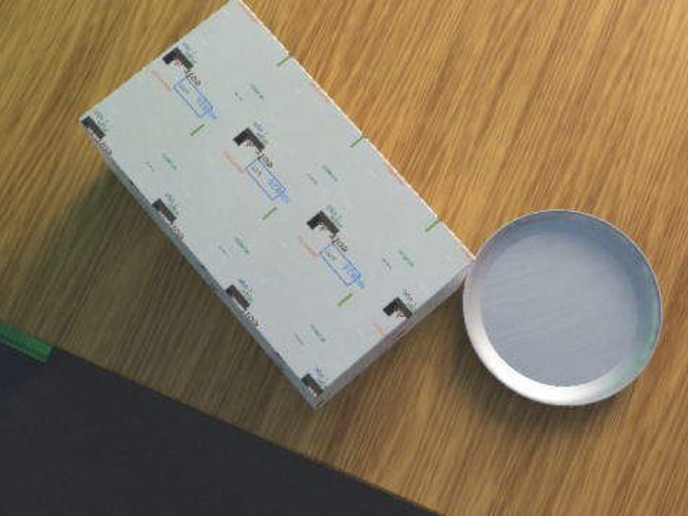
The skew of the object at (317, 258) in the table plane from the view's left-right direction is 49°.
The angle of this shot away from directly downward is 13°.
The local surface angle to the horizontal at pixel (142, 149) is 0°.
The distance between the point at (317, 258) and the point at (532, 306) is 7.9 inches.
